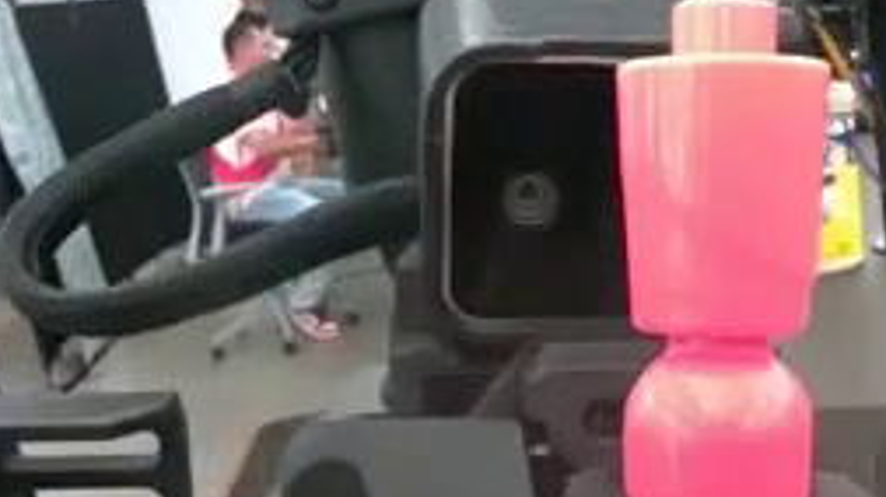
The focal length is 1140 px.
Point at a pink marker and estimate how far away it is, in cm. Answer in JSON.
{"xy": [719, 99], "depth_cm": 9.1}
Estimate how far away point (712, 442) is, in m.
0.092
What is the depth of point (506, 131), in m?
0.164
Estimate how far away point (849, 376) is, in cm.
103.6
